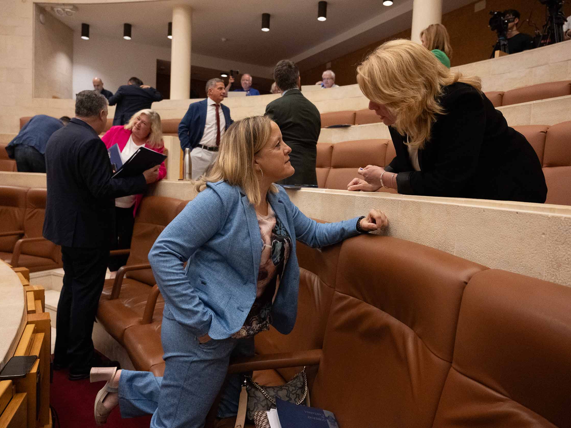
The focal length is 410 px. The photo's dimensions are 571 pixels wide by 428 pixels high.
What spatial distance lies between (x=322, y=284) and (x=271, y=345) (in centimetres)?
39

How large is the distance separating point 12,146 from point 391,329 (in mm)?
4872

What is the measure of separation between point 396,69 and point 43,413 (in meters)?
1.55

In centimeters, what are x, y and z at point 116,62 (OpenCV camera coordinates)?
(-453, -407, 1116)

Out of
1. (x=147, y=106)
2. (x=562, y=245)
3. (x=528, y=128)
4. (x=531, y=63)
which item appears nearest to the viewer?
(x=562, y=245)

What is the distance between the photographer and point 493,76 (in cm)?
422

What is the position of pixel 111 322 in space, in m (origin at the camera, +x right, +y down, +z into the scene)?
(-0.90, 0.56, 2.15)

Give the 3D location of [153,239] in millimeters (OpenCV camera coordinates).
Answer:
(-844, 165, 2646)

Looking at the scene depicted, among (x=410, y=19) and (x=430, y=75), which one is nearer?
(x=430, y=75)

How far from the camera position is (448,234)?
1.08 meters

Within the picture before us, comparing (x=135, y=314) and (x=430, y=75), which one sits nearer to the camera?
(x=430, y=75)

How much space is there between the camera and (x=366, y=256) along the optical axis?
118cm

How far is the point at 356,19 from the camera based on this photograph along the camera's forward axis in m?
9.34

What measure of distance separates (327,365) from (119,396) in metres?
0.69

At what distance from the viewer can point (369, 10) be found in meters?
8.84

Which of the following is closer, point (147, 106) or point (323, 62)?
point (147, 106)

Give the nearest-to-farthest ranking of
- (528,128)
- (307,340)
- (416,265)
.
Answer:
(416,265) → (307,340) → (528,128)

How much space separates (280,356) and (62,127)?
73.6 inches

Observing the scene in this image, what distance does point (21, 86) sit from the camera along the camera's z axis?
9.10 metres

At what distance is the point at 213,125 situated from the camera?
362cm

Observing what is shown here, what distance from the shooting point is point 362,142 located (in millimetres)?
3334

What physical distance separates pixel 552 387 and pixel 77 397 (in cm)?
217

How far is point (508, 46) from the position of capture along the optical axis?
4568 millimetres
